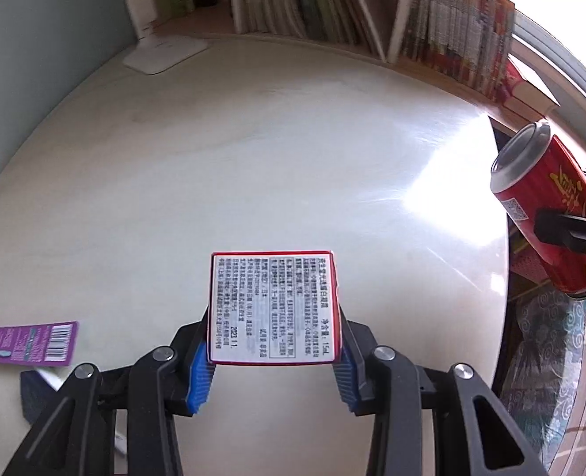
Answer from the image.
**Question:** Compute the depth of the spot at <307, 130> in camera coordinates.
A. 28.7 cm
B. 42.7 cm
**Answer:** A.

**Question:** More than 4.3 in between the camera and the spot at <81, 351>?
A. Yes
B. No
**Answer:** A.

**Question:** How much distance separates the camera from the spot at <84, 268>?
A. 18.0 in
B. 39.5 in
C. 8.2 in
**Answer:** C.

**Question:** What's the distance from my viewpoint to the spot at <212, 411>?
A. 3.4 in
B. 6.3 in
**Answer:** B.

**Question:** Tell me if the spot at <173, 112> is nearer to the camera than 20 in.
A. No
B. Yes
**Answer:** B.

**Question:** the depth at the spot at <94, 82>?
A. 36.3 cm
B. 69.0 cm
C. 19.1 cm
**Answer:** A.

